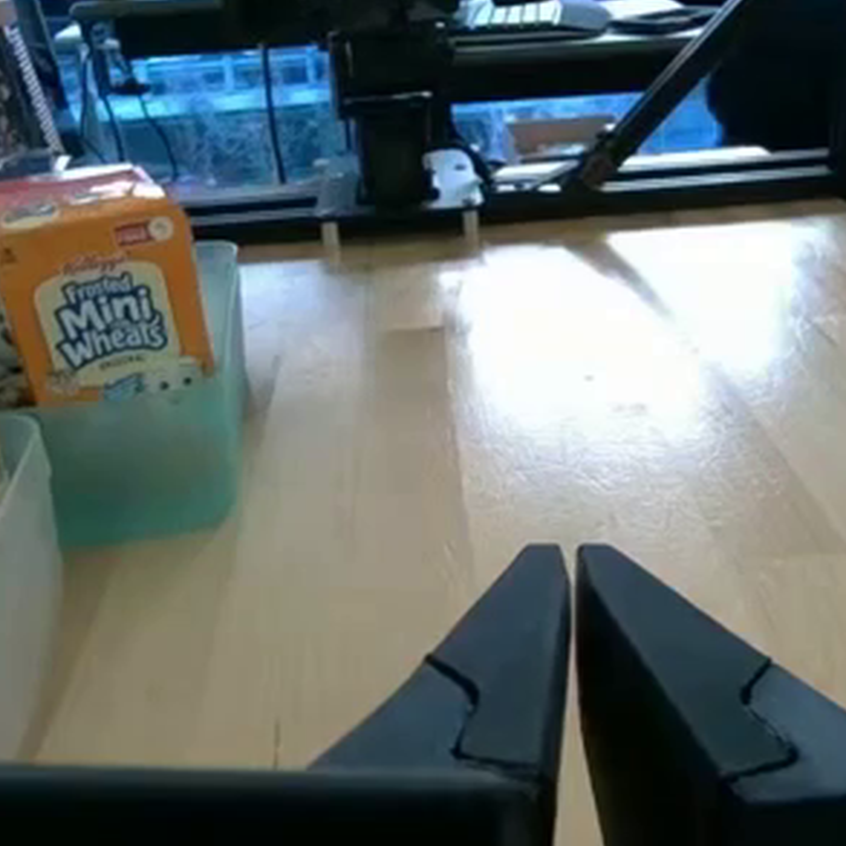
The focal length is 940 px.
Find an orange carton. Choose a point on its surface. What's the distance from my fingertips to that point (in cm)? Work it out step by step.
Where the fingertips would meet: at (563, 585), depth ≈ 11.0 cm
Orange carton: at (93, 267), depth ≈ 36.8 cm
Forward = object depth − fingertip depth = 36.8 − 11.0 = 25.8 cm
Right of the fingertips ≈ -16.1 cm
Down from the fingertips ≈ -8.0 cm
Total distance = √(forward² + right² + down²) = √(25.8² + (-16.1)² + (-8.0)²) = 31.4 cm
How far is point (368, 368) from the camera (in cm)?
52.0
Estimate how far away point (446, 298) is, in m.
0.601
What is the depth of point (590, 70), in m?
1.137
